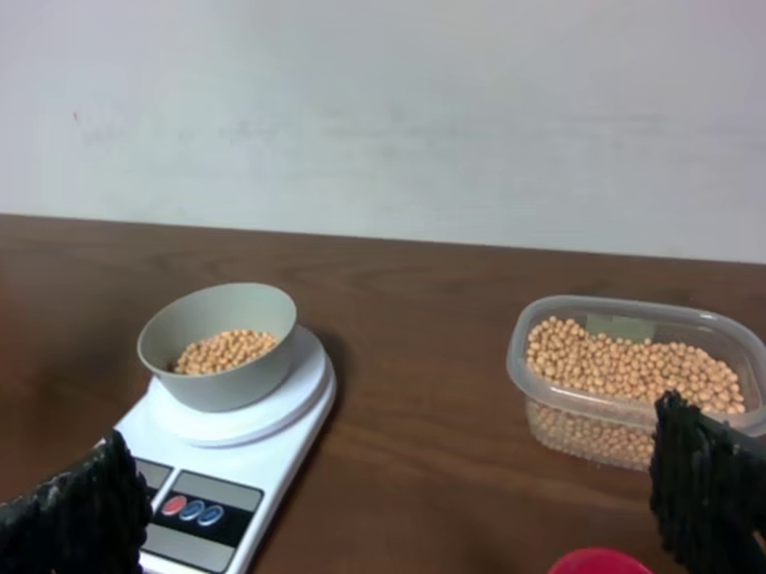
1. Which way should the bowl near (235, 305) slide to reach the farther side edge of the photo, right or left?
right
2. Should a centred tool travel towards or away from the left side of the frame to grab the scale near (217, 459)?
towards
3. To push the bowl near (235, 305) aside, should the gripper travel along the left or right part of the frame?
left
